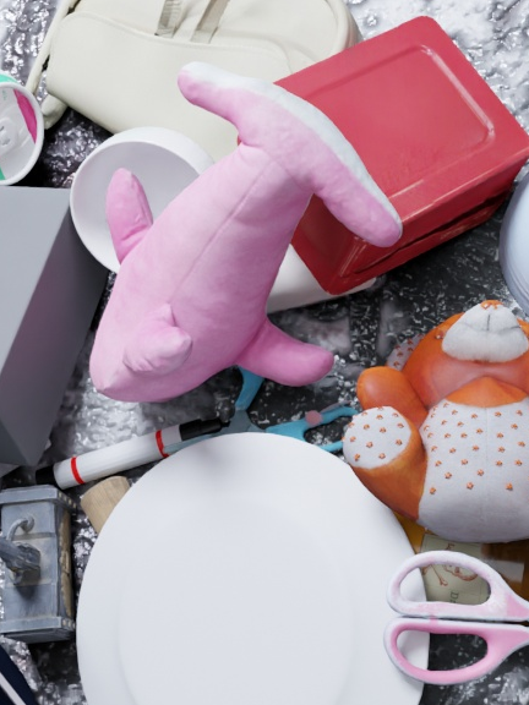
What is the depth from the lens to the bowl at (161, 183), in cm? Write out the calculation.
Edges: (188, 137), (89, 252)
Physical size across the view ≈ 10.3 cm
Apparent size = √((188 - 89)² + (252 - 137)²) = 152 px
Focal length ≈ 1120 px
Distance from the camera = focal length × physical size / apparent size = 1120 × 10.3 / 152 = 75.9 cm
